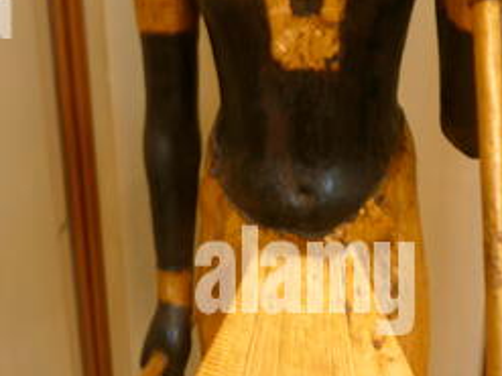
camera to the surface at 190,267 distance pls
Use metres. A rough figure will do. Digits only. 2.33
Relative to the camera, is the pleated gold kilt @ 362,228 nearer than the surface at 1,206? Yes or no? Yes
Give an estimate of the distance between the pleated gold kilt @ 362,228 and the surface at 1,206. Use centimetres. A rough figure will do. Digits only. 96
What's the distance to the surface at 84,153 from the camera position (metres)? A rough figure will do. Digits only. 2.76
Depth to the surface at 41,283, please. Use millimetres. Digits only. 2850
